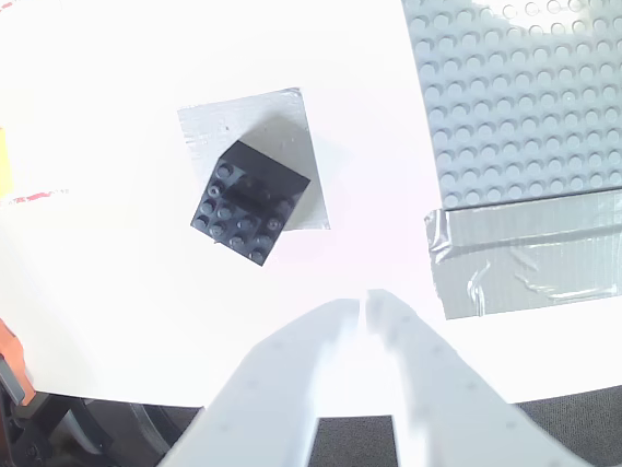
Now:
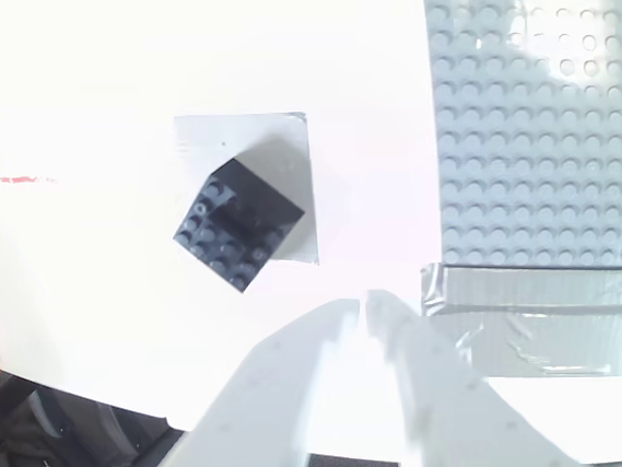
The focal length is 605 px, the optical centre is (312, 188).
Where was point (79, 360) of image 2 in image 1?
[112, 364]
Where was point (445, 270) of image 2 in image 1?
[447, 215]
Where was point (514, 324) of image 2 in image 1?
[518, 257]
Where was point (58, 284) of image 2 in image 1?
[84, 292]
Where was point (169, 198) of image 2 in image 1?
[182, 188]
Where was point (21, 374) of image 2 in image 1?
[55, 391]
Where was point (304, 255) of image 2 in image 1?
[314, 222]
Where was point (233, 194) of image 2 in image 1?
[242, 172]
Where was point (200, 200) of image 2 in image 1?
[212, 183]
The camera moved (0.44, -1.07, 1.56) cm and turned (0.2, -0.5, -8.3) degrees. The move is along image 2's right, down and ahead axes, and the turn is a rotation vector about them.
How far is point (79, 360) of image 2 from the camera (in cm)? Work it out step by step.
Match in image 1: (112, 364)
Lens distortion: too large to triangulate
Depth by eye ≈ 28.4 cm
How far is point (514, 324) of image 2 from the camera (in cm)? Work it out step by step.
Match in image 1: (518, 257)
Lens distortion: too large to triangulate
Depth by eye ≈ 20.1 cm
